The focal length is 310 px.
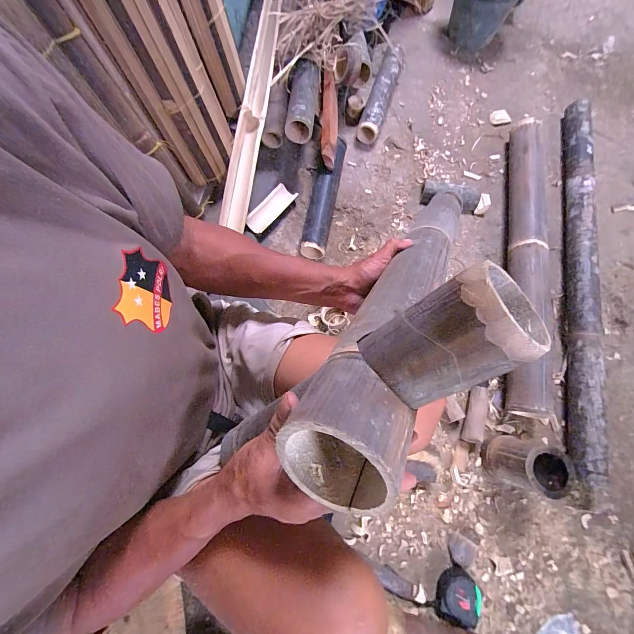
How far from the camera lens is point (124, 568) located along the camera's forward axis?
27.3cm

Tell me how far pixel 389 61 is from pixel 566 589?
1500 millimetres

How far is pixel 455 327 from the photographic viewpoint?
6.96 inches

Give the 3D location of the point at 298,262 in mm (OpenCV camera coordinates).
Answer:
(-26, -75, 432)

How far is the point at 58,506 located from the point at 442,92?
1382 mm

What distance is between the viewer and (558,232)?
90.4cm

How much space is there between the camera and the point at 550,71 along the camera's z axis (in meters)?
1.121

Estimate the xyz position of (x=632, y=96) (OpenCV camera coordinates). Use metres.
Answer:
(1.098, -0.767, 1.095)

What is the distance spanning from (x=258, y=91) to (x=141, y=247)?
2.710ft

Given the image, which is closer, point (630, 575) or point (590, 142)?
point (630, 575)

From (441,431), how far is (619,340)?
1.823ft

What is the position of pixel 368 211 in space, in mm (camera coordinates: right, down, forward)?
(151, -309, 914)

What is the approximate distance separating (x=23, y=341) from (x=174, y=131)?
2.389 feet

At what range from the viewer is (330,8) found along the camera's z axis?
0.829m

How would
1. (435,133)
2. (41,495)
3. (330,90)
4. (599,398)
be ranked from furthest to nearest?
(435,133) > (330,90) > (599,398) > (41,495)

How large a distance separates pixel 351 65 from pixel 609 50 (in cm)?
104.6

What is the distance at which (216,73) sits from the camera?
0.772 meters

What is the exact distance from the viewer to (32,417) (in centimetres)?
16.1

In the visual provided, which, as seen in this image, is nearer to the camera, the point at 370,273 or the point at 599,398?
the point at 370,273

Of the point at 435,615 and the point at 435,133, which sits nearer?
the point at 435,615

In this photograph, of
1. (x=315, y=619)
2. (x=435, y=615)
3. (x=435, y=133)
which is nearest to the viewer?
(x=315, y=619)

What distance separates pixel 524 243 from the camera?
80.2cm

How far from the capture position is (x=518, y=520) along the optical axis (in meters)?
0.684
